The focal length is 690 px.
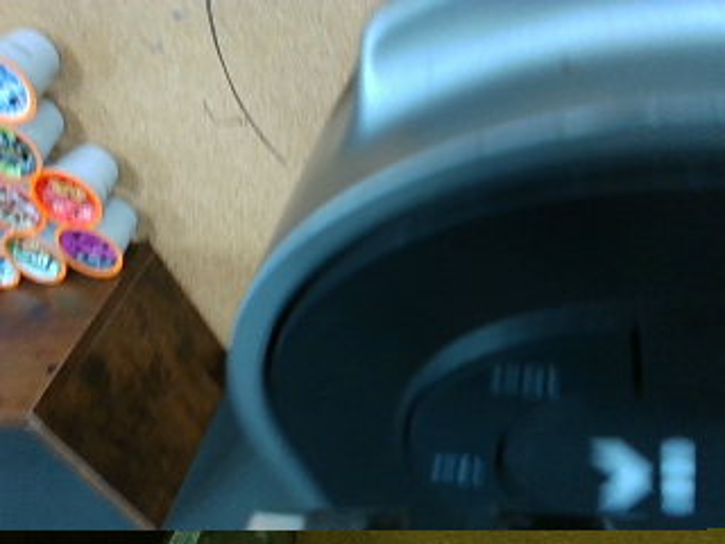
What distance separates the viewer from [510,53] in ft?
0.224

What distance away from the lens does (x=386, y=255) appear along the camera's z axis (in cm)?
7.5

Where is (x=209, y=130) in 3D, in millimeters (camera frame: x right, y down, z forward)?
(-110, -94, 463)

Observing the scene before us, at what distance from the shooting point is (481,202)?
0.221ft

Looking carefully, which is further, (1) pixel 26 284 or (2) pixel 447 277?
(1) pixel 26 284

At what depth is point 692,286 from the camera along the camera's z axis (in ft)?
0.229

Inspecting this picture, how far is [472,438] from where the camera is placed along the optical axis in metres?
0.099

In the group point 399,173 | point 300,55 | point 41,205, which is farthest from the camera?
point 41,205

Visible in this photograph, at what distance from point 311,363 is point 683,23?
0.193ft

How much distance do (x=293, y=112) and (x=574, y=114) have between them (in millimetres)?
393

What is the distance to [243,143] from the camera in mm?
465

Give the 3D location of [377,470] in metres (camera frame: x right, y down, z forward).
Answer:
(0.000, 0.032, 0.113)

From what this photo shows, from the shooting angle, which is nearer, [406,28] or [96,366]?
[406,28]

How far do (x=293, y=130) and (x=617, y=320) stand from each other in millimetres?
393

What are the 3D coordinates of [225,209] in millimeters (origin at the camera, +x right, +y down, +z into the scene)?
(-110, -45, 512)

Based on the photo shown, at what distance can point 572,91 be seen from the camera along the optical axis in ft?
0.206

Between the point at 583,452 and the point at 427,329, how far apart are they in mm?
32

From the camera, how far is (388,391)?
0.095 meters

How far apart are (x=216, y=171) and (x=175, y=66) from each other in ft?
0.261

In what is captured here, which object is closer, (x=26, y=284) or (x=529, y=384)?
(x=529, y=384)

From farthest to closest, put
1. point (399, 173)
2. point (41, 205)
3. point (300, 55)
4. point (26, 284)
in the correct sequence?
1. point (26, 284)
2. point (41, 205)
3. point (300, 55)
4. point (399, 173)

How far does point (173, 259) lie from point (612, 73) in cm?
53.6

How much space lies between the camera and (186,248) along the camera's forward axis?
0.552 m
